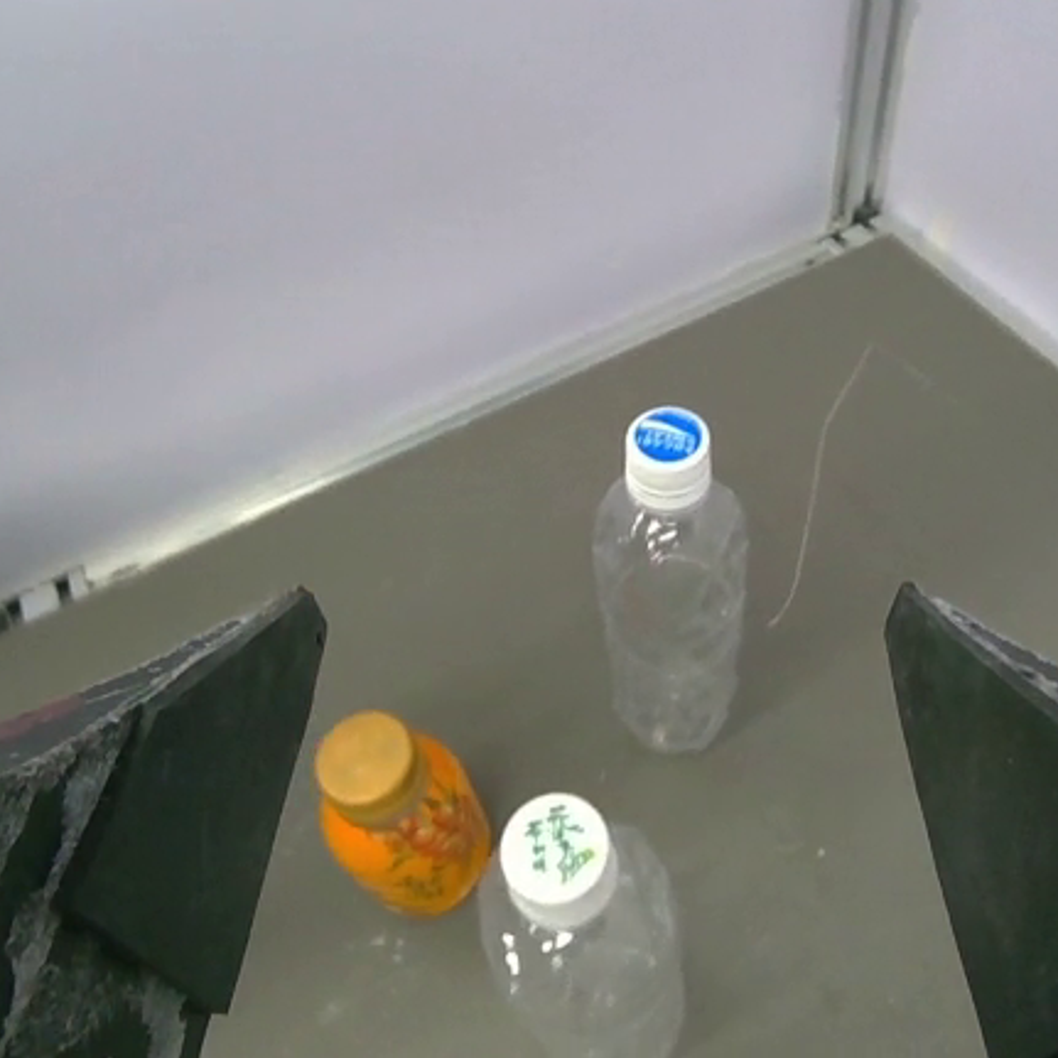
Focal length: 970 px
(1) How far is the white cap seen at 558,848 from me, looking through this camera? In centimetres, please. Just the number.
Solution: 25.4
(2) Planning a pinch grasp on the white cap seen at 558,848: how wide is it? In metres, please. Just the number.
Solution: 0.030
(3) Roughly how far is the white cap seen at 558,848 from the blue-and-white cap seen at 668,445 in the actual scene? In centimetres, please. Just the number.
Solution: 14.3
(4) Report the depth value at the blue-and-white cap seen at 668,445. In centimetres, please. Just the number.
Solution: 33.9
